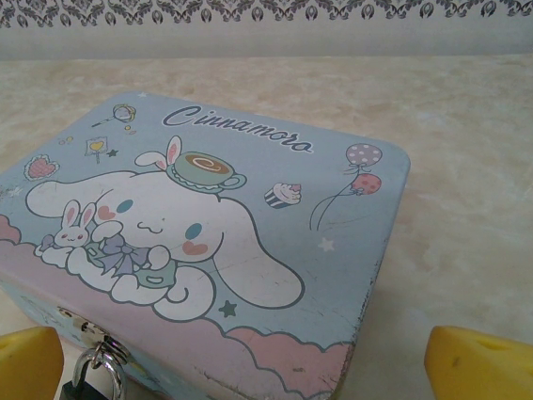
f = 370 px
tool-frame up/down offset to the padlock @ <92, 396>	Down: 0.060 meters
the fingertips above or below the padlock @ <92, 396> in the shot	Above
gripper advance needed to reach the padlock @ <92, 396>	0.030 meters
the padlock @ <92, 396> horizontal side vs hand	Left
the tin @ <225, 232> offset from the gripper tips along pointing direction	0.054 meters
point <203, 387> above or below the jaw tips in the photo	Below
